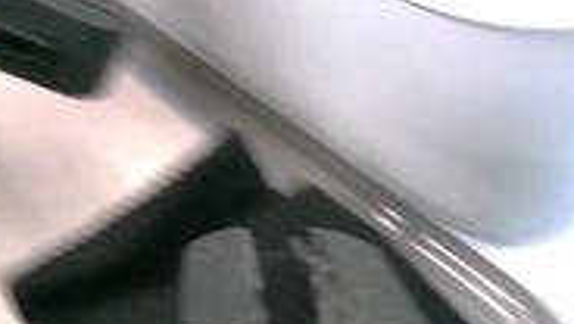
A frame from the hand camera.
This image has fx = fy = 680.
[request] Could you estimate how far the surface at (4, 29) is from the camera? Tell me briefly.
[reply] Approximately 171 mm.
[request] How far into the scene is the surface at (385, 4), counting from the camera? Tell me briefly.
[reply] It's roughly 157 mm from the lens.
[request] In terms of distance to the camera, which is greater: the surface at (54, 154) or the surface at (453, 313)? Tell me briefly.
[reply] Looks like the surface at (54, 154).
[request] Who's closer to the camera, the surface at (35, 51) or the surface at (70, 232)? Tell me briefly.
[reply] The surface at (35, 51) is the nearer one.
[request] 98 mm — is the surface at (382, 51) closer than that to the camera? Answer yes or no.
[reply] no
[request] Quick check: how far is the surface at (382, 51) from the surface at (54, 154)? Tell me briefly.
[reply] About 134 mm apart.
